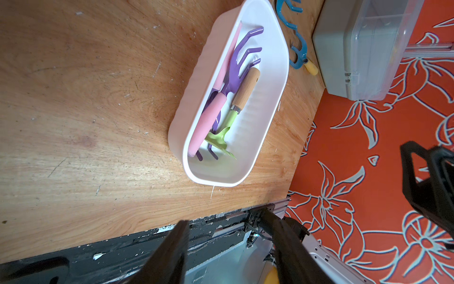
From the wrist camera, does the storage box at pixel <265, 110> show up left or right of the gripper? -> right
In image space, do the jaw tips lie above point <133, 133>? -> no
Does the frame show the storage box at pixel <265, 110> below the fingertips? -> no
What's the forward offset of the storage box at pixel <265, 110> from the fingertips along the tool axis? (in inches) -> 9.3 inches
